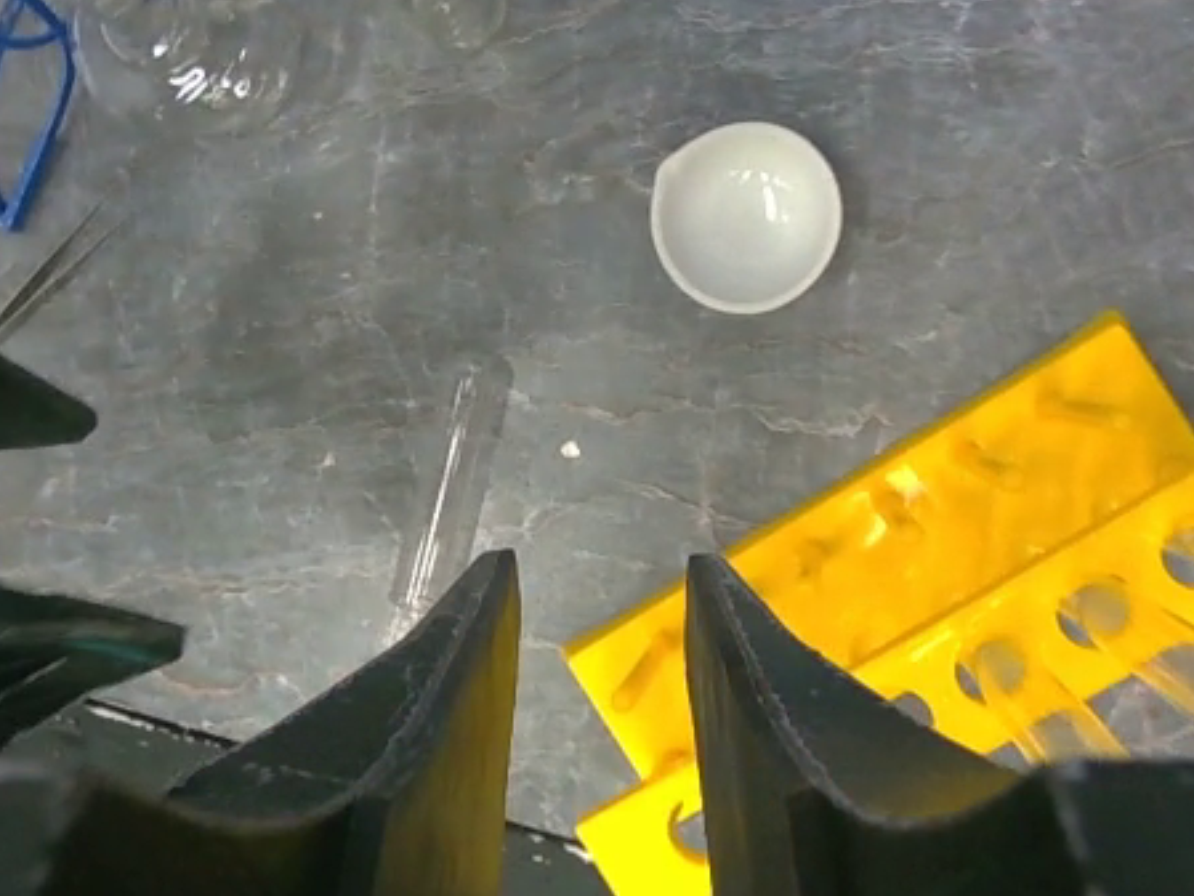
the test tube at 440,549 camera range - 40.8 cm.
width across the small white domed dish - 6.5 cm.
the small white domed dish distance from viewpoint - 36.7 cm.
